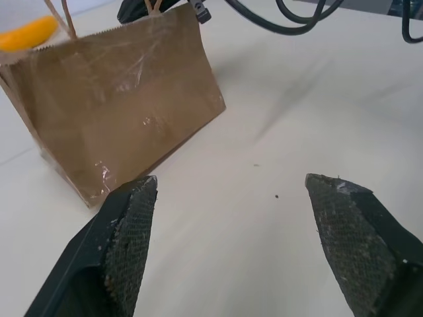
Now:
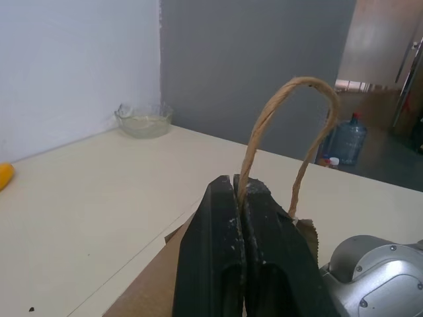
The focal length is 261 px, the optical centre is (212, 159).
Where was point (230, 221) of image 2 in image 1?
on the gripper
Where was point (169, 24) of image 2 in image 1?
out of view
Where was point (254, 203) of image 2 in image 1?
on the gripper
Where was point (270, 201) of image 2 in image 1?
on the gripper
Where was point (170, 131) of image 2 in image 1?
out of view
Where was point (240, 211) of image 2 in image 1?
on the gripper
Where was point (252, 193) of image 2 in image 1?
on the gripper
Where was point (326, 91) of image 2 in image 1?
moved
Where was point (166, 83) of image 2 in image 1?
out of view
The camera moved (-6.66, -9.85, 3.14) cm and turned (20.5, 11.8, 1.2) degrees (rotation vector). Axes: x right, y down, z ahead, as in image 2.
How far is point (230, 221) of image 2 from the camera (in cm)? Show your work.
Same point in image 1: it moves with the camera, so can't triangulate
Depth ~ 6.5 cm
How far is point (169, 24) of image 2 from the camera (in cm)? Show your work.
Same point in image 1: out of view, so can't triangulate
Depth ~ 86.5 cm
